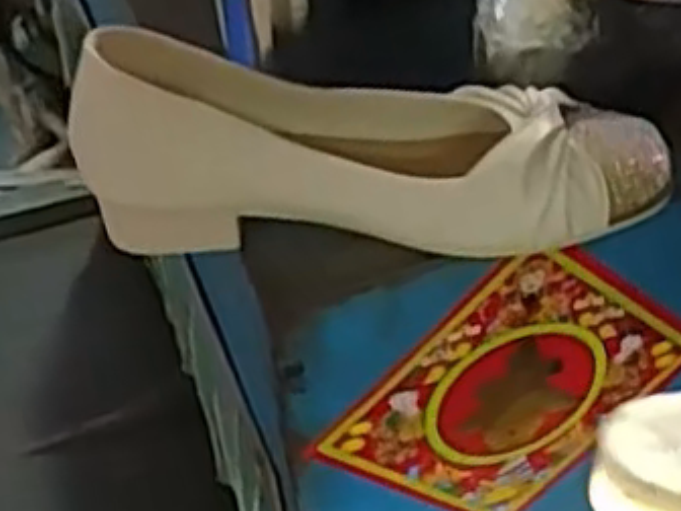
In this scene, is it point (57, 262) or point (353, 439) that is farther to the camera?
point (57, 262)

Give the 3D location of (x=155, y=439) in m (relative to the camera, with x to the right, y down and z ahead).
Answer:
(-0.155, 0.154, 1.043)

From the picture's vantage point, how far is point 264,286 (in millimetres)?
529

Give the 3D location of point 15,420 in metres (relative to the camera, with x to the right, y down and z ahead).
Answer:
(-0.281, 0.144, 1.089)

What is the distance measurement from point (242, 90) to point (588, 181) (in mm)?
152

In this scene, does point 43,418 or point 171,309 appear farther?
point 43,418

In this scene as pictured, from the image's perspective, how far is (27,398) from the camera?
1.098 meters

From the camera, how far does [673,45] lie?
574 mm

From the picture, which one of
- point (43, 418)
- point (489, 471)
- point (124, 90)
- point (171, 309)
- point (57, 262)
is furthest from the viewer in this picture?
point (57, 262)

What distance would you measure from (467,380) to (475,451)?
0.055 metres

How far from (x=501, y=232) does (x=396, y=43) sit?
0.238 m

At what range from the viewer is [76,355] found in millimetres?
1256

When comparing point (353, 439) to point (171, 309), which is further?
point (171, 309)

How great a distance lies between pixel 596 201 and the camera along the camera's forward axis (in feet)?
1.636

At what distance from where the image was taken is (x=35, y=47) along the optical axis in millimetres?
1749

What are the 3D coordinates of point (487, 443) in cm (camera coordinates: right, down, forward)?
(7.5, 9.6, 62.2)

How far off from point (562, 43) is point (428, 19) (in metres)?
0.169

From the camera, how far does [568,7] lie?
1.760 ft

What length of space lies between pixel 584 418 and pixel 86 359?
0.726 m

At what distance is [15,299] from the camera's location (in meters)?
1.231

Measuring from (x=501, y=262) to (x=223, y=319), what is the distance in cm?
17.8

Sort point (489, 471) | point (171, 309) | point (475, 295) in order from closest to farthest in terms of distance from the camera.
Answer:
point (475, 295)
point (489, 471)
point (171, 309)

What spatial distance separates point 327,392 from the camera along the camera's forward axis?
0.554 metres
